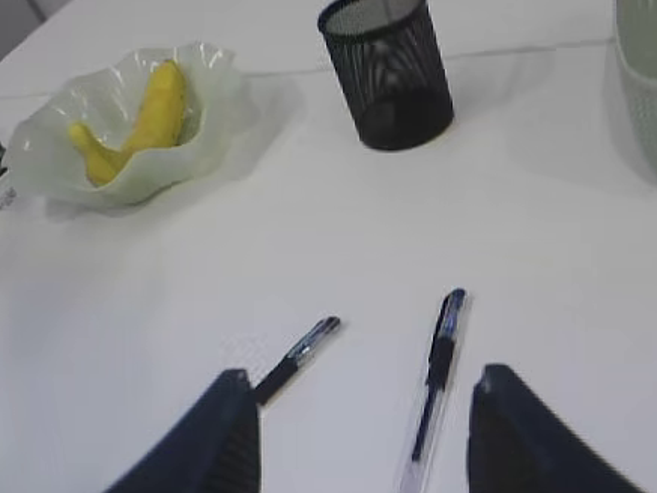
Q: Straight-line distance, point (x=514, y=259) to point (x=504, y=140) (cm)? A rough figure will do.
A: 12
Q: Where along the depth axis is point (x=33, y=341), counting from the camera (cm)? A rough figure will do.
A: 54
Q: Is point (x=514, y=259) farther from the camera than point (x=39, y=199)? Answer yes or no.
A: No
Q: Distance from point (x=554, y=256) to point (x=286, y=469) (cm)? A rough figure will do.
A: 20
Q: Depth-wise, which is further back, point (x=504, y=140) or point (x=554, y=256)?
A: point (x=504, y=140)
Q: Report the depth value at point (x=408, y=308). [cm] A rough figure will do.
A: 44
